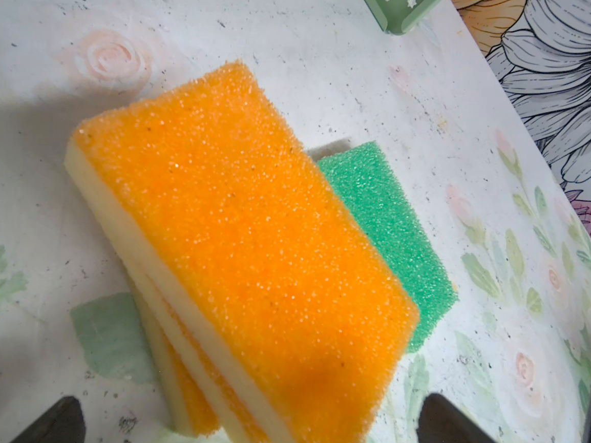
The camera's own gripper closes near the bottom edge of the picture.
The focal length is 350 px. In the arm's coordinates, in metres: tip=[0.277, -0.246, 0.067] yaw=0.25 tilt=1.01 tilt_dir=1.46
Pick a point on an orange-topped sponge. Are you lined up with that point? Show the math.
Orange-topped sponge: pixel (195, 175)
Where the gripper would land if it went straight down: (201, 416)
Gap right in the picture ≈ -0.024 m
Gap up in the picture ≈ 0.061 m
Picture right, in the arm's axes = (cos(yaw), sin(yaw)) = (cos(0.25), sin(0.25)) = (0.969, 0.247)
Picture up, in the arm's axes = (-sin(yaw), cos(yaw)) = (-0.247, 0.969)
Move = gap right * picture right + gap up * picture up = -0.024 * (0.969, 0.247) + 0.061 * (-0.247, 0.969) = (-0.038, 0.053) m
Target = tip + move = (0.277, -0.246) + (-0.038, 0.053) = (0.239, -0.193) m
Distance to move = sqrt((-0.038)^2 + 0.053^2) = 0.065 m
Lined up (within 0.02 m)? 0.065 >= 0.02, so no
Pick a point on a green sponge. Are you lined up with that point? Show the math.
Green sponge: pixel (359, 175)
Where the gripper would land if it went straight down: (201, 416)
Gap right in the picture ≈ 0.101 m
Gap up in the picture ≈ 0.126 m
Picture right, in the arm's axes = (cos(yaw), sin(yaw)) = (cos(0.25), sin(0.25)) = (0.969, 0.247)
Picture up, in the arm's axes = (-sin(yaw), cos(yaw)) = (-0.247, 0.969)
Move = gap right * picture right + gap up * picture up = 0.101 * (0.969, 0.247) + 0.126 * (-0.247, 0.969) = (0.067, 0.147) m
Target = tip + move = (0.277, -0.246) + (0.067, 0.147) = (0.344, -0.099) m
Distance to move = sqrt(0.067^2 + 0.147^2) = 0.162 m
Lined up (within 0.02 m)? 0.162 >= 0.02, so no
